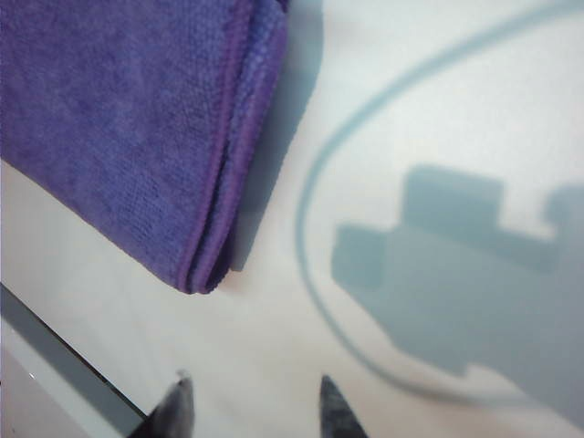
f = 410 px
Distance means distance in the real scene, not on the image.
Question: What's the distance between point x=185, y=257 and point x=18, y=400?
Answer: 38.4 cm

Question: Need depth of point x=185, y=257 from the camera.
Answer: 15.2 cm

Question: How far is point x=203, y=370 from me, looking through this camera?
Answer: 21.2 cm

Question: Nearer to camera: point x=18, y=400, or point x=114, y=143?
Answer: point x=114, y=143

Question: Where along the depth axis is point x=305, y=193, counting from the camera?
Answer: 14.2 cm

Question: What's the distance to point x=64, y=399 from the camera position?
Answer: 34.9 cm

